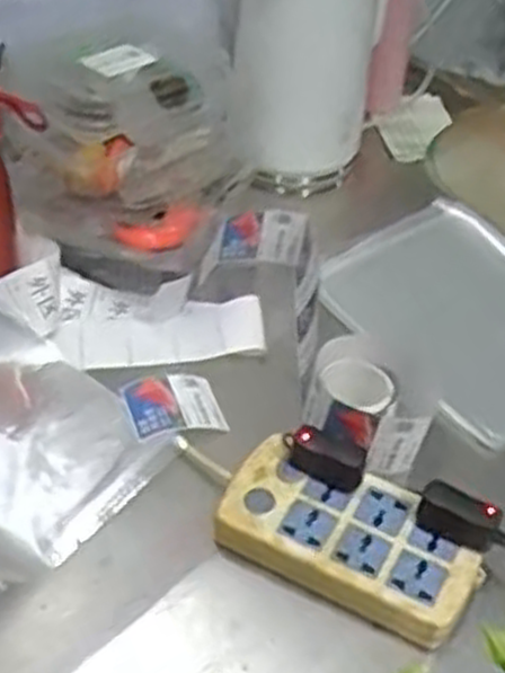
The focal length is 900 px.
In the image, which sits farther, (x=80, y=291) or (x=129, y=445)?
(x=80, y=291)

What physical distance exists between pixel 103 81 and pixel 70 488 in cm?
34.3

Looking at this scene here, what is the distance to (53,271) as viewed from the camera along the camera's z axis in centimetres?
79.1

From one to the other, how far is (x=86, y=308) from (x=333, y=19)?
35.7 cm

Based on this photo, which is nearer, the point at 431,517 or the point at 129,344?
the point at 431,517

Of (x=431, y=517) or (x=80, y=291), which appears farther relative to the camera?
(x=80, y=291)

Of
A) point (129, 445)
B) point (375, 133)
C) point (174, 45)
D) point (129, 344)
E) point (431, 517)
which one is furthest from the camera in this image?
point (375, 133)

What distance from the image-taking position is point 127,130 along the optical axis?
77.5 cm

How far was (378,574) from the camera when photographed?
0.605 meters

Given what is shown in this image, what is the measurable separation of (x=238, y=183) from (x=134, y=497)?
33.2cm

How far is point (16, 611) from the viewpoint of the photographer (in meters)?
0.600

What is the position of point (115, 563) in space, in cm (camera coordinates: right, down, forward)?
(-9.6, 15.9, 63.1)

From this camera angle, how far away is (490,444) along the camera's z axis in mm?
739

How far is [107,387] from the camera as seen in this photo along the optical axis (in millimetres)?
745

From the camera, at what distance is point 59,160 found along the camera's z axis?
79.7 cm

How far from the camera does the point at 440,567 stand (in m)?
0.617

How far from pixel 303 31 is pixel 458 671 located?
1.901 feet

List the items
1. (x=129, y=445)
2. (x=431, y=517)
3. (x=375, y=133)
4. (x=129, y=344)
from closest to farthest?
(x=431, y=517) < (x=129, y=445) < (x=129, y=344) < (x=375, y=133)

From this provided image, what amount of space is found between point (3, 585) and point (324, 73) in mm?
567

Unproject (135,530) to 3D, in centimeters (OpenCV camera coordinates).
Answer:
(-8.5, 14.0, 65.1)

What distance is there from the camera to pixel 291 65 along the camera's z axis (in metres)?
0.881

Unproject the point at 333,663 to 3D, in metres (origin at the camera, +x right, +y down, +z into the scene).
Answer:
(0.052, 0.213, 0.585)

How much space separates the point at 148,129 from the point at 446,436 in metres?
0.365
